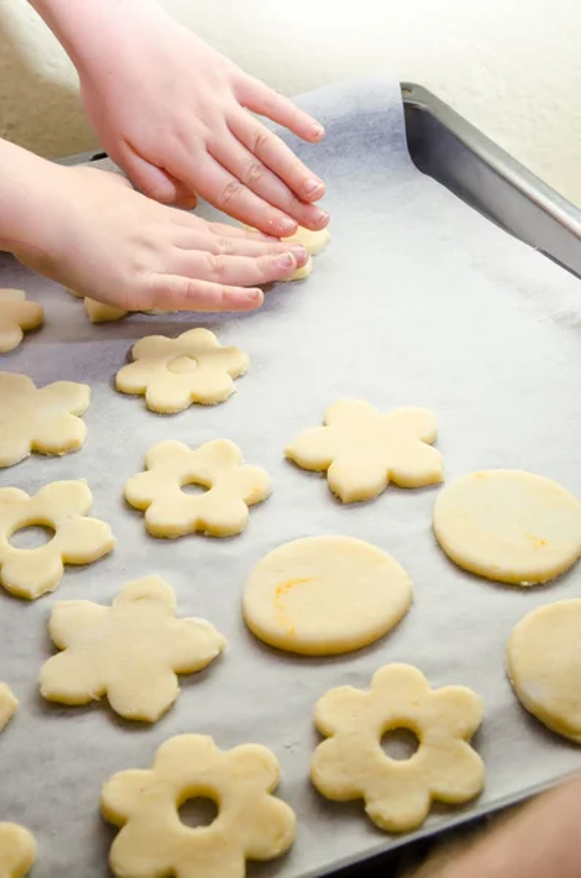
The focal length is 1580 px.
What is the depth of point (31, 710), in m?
0.534
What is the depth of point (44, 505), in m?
0.602
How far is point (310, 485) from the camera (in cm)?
61.1
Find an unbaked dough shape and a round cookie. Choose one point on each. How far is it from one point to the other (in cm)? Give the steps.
Unbaked dough shape: at (126, 650), depth ≈ 54.6 cm
Round cookie: at (325, 596), depth ≈ 55.9 cm
Difference in the image plane ≈ 7.1 cm
Depth difference = 55.9 - 54.6 = 1.3 cm
Total distance = sqrt(difference in the image plane^2 + depth difference^2) = sqrt(7.1^2 + 1.3^2) = 7.2 cm
